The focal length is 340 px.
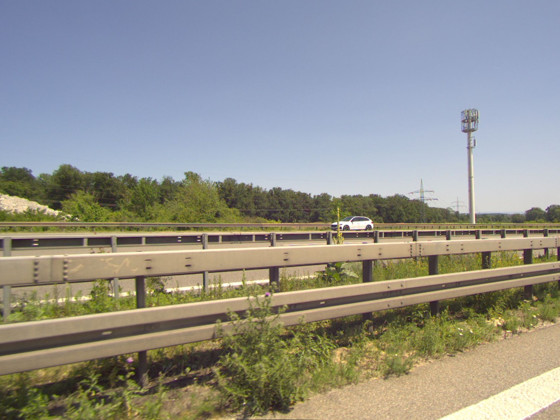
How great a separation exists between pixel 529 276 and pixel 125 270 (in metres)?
6.03

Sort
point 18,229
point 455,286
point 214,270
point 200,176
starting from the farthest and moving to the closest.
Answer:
point 200,176
point 18,229
point 455,286
point 214,270

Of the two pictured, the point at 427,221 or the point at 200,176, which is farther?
the point at 200,176

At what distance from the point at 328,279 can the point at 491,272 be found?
8.63 ft

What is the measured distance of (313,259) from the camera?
12.0 ft

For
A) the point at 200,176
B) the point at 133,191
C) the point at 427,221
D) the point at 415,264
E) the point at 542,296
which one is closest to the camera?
the point at 542,296

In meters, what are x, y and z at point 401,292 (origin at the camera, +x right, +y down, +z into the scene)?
(1.47, 0.96, 4.16)

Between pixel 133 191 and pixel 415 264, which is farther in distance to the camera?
pixel 133 191

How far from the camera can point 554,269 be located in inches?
243

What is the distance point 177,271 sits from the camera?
2.97m

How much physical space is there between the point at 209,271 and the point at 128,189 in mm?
63846

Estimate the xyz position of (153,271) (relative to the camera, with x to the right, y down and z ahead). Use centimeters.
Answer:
(-105, 49, 287)

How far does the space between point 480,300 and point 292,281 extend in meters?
2.95

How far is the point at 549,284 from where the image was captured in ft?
23.7

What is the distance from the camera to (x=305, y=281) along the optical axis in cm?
695

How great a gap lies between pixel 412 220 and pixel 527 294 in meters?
36.0

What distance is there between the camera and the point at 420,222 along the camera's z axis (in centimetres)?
4113

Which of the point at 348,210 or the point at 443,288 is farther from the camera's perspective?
the point at 348,210

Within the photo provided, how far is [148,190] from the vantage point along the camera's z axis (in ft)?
208

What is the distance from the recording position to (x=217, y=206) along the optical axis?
184 feet

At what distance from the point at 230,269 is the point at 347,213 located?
2307 inches

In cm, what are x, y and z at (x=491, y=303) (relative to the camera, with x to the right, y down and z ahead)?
(323, 137, 523)

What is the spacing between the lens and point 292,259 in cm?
356
